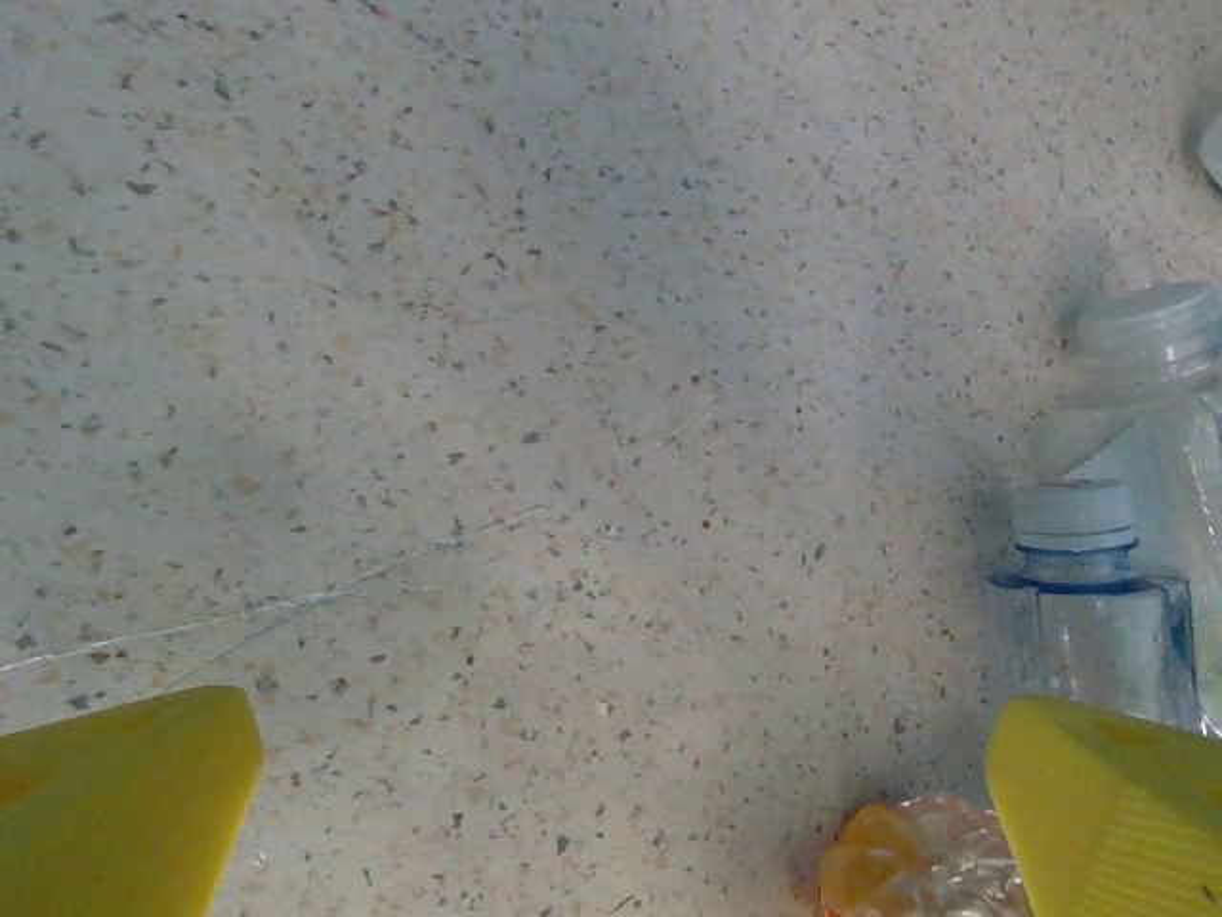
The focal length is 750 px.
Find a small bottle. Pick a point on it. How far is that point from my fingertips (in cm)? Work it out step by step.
Where the fingertips would meet: at (620, 730), depth ~ 9.3 cm
Small bottle: at (1096, 629), depth ~ 20.5 cm
Ahead = object depth - fingertip depth = 20.5 - 9.3 = 11.2 cm
Right of the fingertips ~ 13.4 cm
Down from the fingertips ~ 1.4 cm
Distance = sqrt(ahead**2 + right**2 + down**2) = sqrt(11.2**2 + 13.4**2 + 1.4**2) = 17.5 cm
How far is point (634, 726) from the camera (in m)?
0.19
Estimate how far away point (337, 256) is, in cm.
15.6
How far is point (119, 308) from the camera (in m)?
0.14
